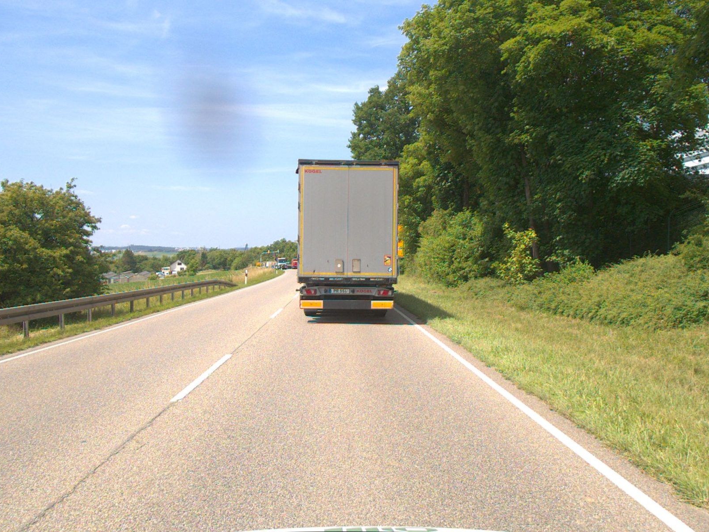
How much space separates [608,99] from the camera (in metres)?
27.1

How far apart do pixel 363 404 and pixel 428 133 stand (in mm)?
41250

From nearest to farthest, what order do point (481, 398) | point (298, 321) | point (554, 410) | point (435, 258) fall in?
point (554, 410) → point (481, 398) → point (298, 321) → point (435, 258)

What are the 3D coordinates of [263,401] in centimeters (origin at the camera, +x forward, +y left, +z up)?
(799, 101, -144)

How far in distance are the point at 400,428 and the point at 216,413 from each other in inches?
77.2

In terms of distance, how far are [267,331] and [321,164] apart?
13.8 feet

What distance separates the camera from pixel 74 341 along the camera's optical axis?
15.3m

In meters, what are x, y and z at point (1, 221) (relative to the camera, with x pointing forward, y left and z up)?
(19.12, 9.50, 1.16)

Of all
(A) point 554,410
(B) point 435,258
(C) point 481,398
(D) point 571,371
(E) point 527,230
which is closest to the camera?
(A) point 554,410

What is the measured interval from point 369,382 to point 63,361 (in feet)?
18.6

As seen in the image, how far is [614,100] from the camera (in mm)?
26197

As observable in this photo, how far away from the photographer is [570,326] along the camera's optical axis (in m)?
18.7

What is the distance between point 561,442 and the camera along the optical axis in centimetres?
628

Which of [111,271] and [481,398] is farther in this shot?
[111,271]

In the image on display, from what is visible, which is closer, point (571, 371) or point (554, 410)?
point (554, 410)

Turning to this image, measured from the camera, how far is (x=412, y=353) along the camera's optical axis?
1250 centimetres

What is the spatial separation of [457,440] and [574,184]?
2168 cm

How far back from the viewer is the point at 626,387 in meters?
8.95

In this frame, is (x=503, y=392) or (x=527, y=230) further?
(x=527, y=230)

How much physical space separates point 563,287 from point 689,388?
42.7 ft

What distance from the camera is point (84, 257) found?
21.6 metres

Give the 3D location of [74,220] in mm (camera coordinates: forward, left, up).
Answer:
(21879, 8616, 1330)

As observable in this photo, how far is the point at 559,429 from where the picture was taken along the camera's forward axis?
683cm
